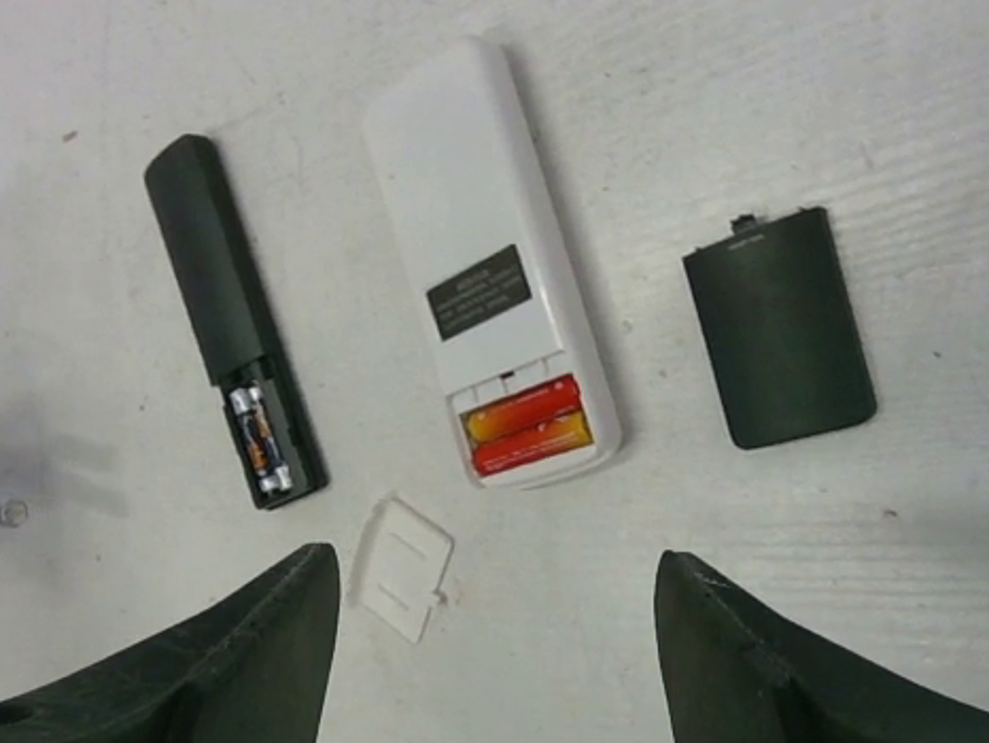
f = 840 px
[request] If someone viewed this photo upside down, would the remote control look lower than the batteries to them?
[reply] Yes
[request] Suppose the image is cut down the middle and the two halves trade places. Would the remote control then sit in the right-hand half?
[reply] Yes
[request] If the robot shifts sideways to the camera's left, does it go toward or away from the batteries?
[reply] Toward
